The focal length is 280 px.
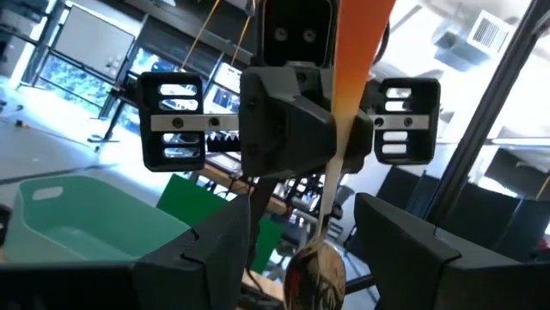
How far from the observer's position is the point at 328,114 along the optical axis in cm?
10.2

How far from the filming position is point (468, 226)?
2692mm

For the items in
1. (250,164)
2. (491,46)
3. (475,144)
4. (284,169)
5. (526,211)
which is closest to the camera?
(284,169)

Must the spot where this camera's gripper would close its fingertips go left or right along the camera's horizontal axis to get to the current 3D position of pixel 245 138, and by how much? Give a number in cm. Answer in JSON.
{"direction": "left", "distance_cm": 2.8}

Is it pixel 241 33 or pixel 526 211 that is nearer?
pixel 526 211

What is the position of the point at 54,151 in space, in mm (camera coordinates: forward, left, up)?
(2967, 2406, 63)

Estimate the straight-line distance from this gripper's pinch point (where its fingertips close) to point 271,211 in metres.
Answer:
2.015

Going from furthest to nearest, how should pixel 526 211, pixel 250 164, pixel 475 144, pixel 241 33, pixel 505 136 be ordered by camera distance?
pixel 241 33
pixel 505 136
pixel 526 211
pixel 475 144
pixel 250 164

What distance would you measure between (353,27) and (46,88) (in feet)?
18.385

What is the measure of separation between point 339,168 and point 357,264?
442.5 centimetres

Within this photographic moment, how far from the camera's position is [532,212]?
2.265 meters

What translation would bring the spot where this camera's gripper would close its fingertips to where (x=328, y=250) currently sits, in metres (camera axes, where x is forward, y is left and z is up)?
(0.027, -0.015, -0.026)

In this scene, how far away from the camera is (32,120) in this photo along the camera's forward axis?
11.118ft

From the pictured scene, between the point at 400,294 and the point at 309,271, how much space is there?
64mm

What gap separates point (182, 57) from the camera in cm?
446.0

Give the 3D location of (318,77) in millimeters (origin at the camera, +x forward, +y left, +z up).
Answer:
(170, -25, 49)

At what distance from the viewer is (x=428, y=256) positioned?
0.063m

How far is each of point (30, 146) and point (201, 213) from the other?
7.637ft

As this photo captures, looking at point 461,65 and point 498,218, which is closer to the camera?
point 498,218

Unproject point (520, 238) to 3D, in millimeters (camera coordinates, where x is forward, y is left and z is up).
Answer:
(2230, -1963, -656)

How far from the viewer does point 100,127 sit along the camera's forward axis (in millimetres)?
4247

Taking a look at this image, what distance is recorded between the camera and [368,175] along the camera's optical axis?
13.879 ft

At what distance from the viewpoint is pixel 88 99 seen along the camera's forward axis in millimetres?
4289

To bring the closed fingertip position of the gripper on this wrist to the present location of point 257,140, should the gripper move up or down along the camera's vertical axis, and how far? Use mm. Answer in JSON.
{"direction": "up", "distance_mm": 28}

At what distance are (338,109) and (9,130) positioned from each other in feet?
13.287

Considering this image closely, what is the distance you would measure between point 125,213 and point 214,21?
455.8 centimetres

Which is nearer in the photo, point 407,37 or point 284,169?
point 284,169
